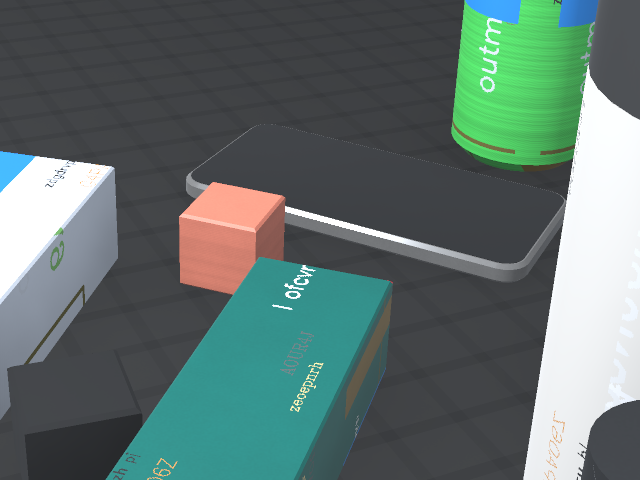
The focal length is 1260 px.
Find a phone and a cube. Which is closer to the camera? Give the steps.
Phone: at (392, 201), depth ~ 50.7 cm
Cube: at (229, 236), depth ~ 44.3 cm
Depths: 44.3 < 50.7
Answer: cube
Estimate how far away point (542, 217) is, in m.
0.501
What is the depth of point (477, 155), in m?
0.555
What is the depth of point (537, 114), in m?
0.536
